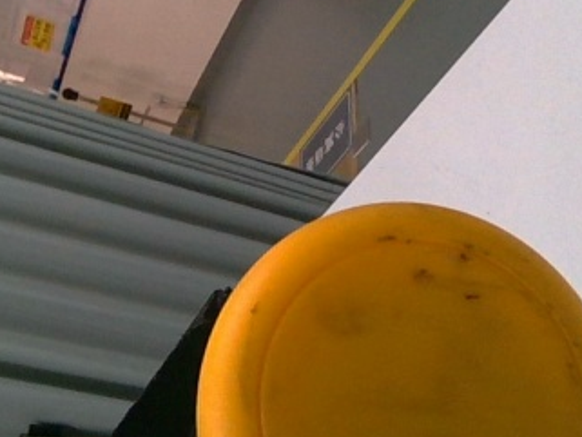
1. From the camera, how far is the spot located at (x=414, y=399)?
6.6 centimeters
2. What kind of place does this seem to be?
It looks like an indoor space with a grey floor that has a yellow line on it.
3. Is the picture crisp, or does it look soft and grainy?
It looks somewhat soft and grainy, especially in the background.
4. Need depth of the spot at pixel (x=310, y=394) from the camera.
6.6 centimeters
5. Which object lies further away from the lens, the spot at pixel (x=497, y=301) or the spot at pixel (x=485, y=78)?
The spot at pixel (x=485, y=78)
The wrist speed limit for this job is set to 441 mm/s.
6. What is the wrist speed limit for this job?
The wrist speed limit is 441 mm/s.
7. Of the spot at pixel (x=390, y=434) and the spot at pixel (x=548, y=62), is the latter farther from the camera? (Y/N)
Y
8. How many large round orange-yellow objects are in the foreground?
Just one.
